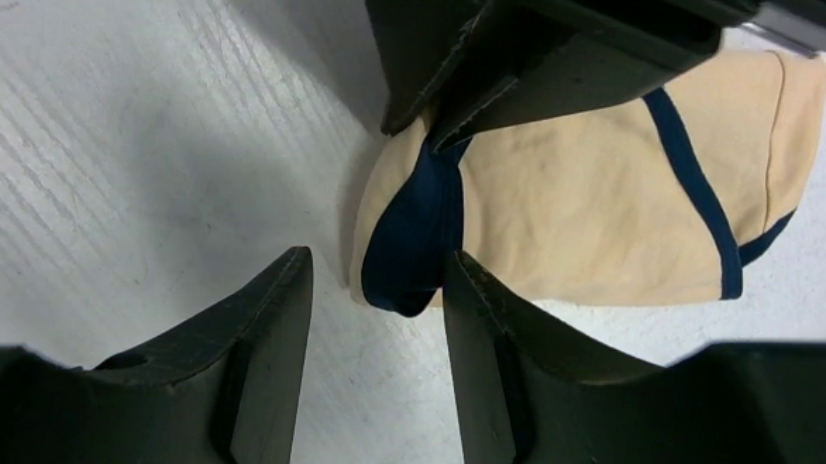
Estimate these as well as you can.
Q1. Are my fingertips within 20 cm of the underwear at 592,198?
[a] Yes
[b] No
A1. [a]

